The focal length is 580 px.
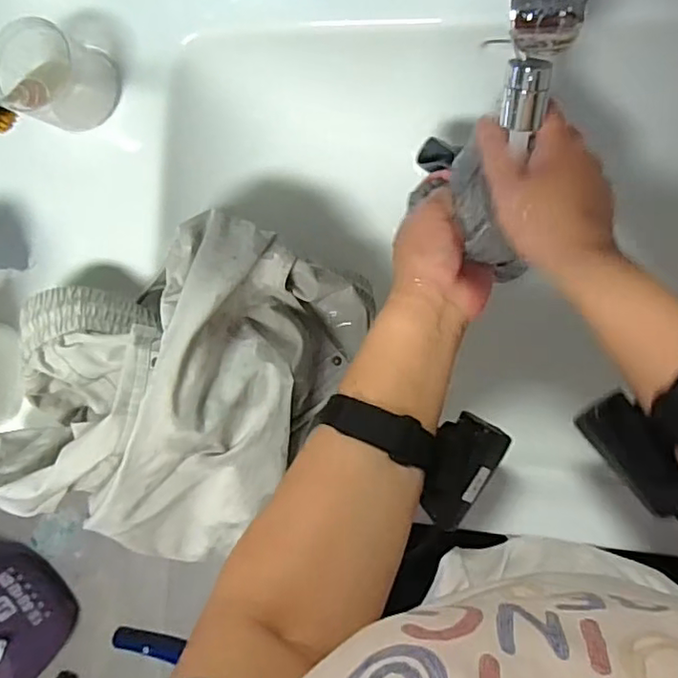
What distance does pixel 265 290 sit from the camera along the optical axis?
0.476m

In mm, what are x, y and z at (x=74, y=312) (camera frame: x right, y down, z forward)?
(-199, -23, 441)

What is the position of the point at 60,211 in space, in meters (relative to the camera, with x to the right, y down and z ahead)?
(-0.255, -0.120, 0.523)

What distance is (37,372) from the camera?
0.440 m

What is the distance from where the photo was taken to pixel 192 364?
40.2cm

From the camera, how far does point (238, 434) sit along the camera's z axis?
1.401ft

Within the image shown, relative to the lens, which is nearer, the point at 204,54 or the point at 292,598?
the point at 292,598

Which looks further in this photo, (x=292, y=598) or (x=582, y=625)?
(x=292, y=598)

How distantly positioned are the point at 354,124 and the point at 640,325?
1.108 feet

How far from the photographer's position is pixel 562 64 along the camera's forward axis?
0.462 metres

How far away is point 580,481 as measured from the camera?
448 millimetres

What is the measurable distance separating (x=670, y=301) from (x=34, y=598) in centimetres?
154.2

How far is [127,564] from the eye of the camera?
4.935 ft

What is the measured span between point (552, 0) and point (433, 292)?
0.184 meters

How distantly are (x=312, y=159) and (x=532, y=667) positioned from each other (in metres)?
0.457

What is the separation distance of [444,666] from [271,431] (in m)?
0.241

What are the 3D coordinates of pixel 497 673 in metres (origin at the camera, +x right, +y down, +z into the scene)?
(0.053, 0.109, 0.207)

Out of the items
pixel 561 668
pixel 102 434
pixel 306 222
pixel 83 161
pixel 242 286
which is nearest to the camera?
pixel 561 668

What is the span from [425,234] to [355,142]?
20.5cm

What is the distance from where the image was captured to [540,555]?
42.1 centimetres

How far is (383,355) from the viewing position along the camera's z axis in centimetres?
37.0

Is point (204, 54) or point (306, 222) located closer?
point (204, 54)

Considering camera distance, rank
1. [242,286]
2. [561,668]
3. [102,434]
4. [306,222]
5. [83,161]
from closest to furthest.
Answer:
1. [561,668]
2. [102,434]
3. [242,286]
4. [83,161]
5. [306,222]
